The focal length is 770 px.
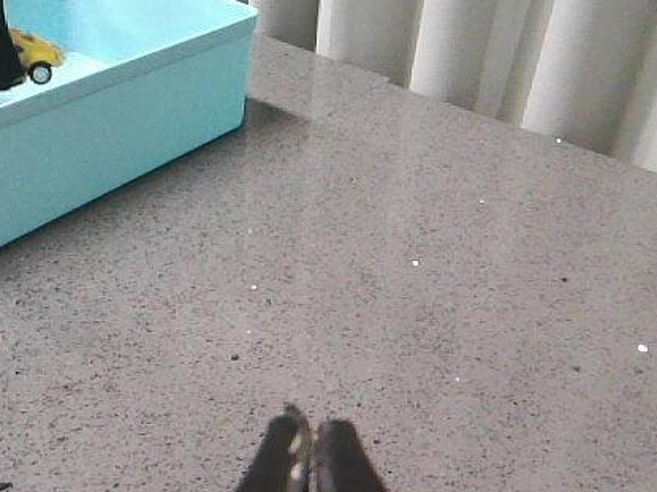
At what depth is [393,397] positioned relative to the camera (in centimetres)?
43.1

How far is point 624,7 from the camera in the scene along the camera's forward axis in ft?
2.148

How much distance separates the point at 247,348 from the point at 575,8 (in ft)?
1.382

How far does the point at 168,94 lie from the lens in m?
0.572

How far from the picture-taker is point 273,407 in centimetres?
41.8

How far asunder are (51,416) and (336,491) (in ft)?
1.140

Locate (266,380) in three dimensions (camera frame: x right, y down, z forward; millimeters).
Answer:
(-35, 76, 434)

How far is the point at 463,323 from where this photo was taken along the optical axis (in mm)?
491

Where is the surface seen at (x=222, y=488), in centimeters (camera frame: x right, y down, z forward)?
(-5.1, 11.7, 37.3)

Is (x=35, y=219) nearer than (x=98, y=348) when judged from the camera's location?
No

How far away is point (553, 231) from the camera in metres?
0.586

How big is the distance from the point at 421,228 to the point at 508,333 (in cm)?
12.1

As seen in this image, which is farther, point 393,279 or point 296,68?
point 296,68

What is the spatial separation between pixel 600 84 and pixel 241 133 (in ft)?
1.050

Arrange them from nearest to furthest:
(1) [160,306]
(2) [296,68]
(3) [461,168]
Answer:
1. (1) [160,306]
2. (3) [461,168]
3. (2) [296,68]

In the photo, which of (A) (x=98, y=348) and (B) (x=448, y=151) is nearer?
(A) (x=98, y=348)

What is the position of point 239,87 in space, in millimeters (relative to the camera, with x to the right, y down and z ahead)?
(-73, -131, 643)

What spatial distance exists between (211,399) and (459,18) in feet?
1.517

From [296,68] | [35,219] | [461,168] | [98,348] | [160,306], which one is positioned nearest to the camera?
[98,348]

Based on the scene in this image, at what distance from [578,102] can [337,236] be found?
11.42 inches

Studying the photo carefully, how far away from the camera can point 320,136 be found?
26.83 inches

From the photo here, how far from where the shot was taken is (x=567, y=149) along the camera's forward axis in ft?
2.293

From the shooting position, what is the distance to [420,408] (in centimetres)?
42.6
